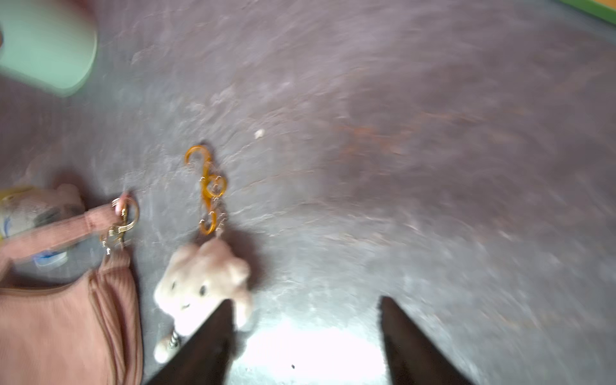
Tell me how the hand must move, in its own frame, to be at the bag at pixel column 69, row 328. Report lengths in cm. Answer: 26.0 cm to the left, 14.7 cm down and 8.4 cm forward.
